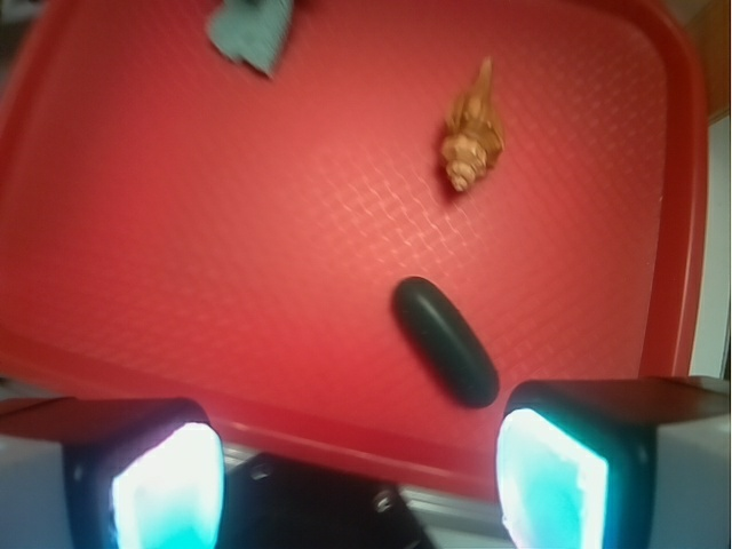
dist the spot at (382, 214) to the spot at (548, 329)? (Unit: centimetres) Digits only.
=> 10.8
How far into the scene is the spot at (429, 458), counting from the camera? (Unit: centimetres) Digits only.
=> 18.4
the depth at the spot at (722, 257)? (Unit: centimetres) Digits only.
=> 19.4
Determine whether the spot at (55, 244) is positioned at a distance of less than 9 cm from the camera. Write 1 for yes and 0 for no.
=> 0
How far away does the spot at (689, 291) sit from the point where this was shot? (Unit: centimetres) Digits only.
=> 17.8
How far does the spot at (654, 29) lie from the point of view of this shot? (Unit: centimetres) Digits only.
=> 19.8
